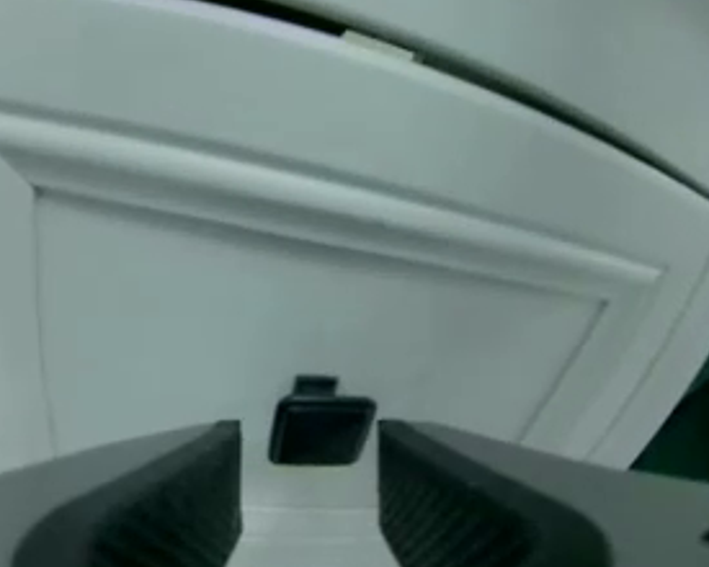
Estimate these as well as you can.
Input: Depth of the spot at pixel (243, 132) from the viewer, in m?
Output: 0.081 meters, roughly.
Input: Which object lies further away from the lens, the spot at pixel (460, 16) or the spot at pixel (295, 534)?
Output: The spot at pixel (295, 534).
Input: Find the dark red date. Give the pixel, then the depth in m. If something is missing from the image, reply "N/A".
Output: N/A
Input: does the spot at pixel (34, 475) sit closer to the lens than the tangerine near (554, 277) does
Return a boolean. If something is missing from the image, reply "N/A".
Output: N/A
